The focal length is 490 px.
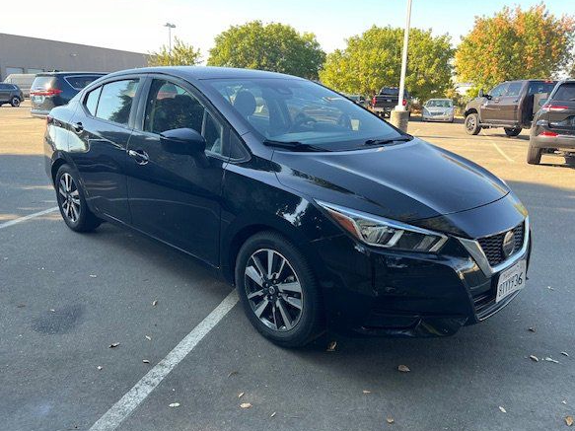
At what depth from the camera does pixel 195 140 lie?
11.1 feet

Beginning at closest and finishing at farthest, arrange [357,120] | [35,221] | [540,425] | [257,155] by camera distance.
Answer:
[540,425]
[257,155]
[357,120]
[35,221]

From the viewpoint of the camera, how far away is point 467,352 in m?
3.17

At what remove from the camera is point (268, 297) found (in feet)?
10.3

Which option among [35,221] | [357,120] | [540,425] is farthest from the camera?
[35,221]

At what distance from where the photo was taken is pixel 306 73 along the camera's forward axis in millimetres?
76986

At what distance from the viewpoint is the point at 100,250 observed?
486cm

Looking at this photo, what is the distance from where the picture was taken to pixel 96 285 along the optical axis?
4.07m

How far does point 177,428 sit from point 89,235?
3.38 metres

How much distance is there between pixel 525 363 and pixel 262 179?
1981 millimetres

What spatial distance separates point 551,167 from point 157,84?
30.0 feet

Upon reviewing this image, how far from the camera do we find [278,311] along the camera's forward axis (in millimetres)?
3116

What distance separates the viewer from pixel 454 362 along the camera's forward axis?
3058 millimetres

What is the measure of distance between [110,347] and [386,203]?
6.40ft

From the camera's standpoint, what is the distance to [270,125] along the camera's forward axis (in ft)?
11.5

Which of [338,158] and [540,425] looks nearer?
[540,425]

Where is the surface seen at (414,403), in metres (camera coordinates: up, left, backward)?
(-1.02, -0.69, -2.67)

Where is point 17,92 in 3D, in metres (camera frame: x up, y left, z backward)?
(8.68, 19.04, -34.85)

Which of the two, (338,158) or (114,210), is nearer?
(338,158)

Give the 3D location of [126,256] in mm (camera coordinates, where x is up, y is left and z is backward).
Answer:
(-395, 1532, -4699)

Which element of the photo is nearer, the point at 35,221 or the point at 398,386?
the point at 398,386

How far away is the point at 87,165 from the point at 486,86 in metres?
41.1

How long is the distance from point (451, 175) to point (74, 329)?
8.95ft
